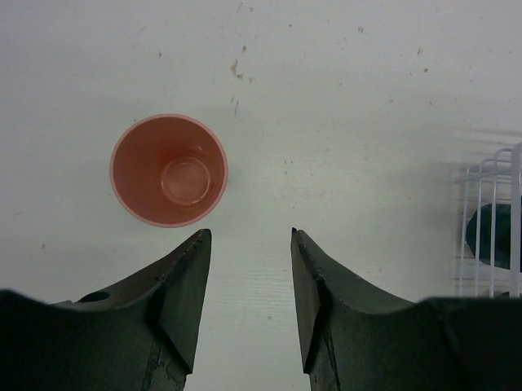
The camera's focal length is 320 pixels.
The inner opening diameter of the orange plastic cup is 0.080 metres.
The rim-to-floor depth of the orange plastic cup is 0.145 metres.
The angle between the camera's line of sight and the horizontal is 83 degrees.
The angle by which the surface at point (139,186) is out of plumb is 2 degrees.
